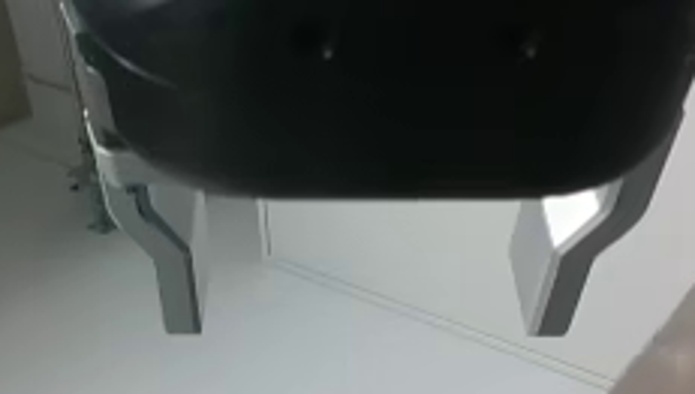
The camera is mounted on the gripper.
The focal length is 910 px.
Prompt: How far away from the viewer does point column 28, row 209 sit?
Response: About 225.1 cm.

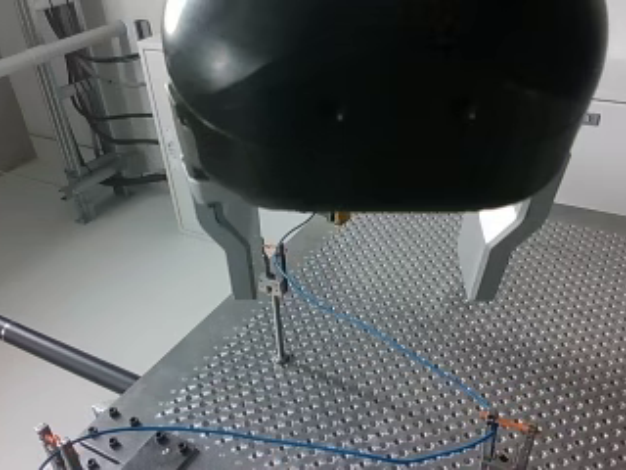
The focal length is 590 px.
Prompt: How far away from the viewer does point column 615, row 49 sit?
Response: About 146.6 cm.

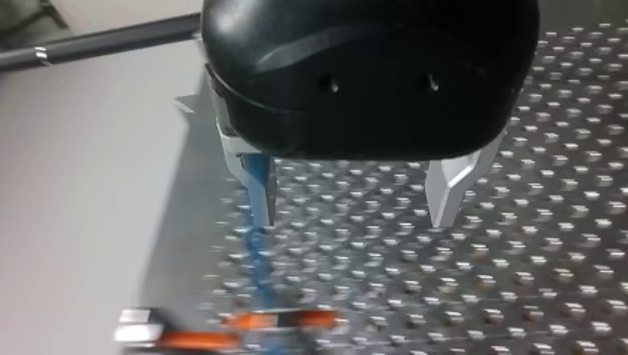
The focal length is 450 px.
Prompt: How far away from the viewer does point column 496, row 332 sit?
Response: About 23.3 cm.

